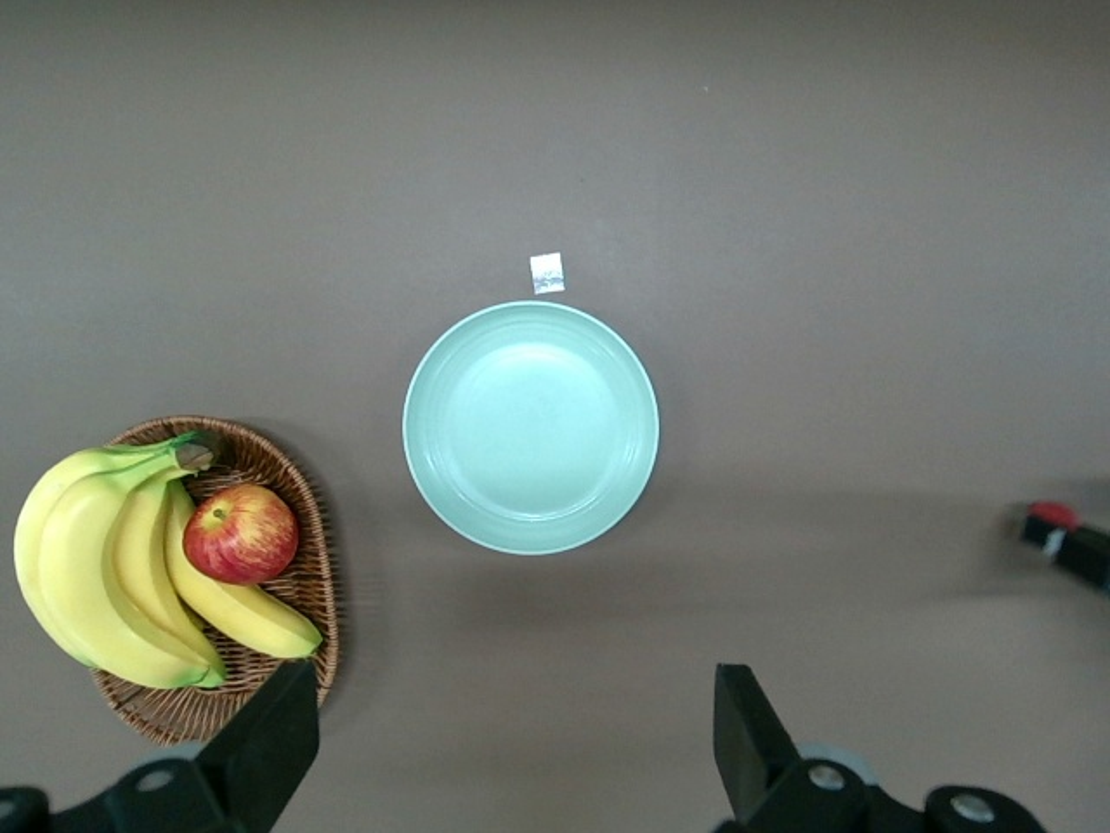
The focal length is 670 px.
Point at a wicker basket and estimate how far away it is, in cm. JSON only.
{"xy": [170, 715], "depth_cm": 55.4}
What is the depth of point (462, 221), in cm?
53.3
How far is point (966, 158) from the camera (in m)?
0.52
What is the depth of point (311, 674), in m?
0.15
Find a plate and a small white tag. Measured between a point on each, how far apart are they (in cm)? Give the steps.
Plate: pixel (529, 403), depth: about 53.9 cm
Small white tag: pixel (545, 264), depth: about 53.5 cm
Gap across the image: about 11.1 cm
Depth gap = 53.9 - 53.5 = 0.4 cm
Distance = sqrt(gap across the image^2 + depth gap^2) = sqrt(11.1^2 + 0.4^2) = 11.1 cm
